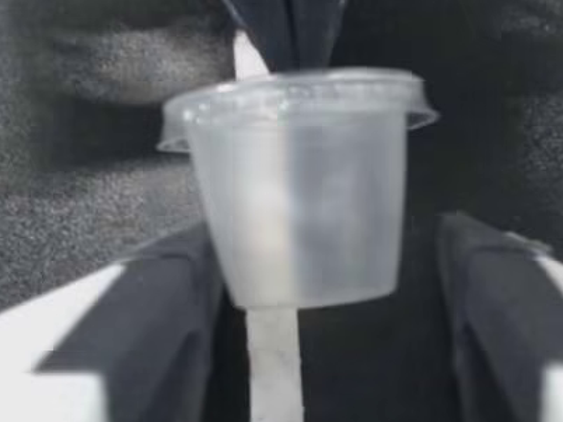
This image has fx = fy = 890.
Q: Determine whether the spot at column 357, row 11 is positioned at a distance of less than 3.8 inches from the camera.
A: No.
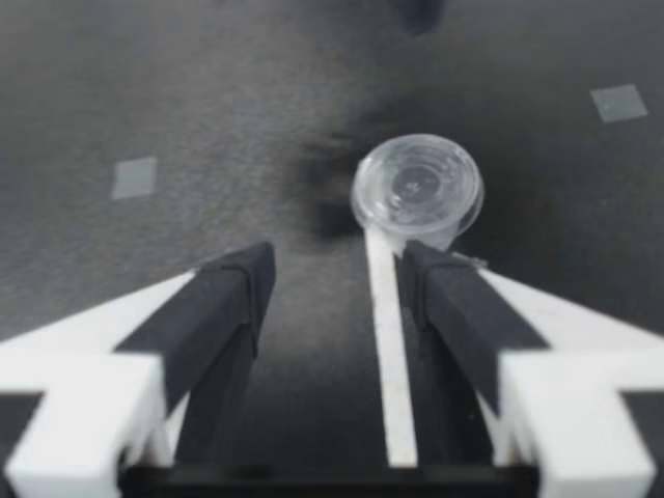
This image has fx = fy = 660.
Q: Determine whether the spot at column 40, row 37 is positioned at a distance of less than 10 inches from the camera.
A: No.
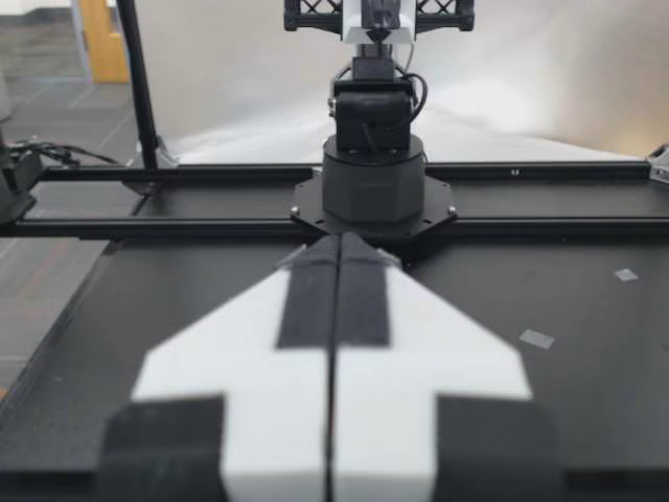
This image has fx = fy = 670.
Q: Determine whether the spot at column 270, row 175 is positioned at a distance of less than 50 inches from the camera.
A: Yes.
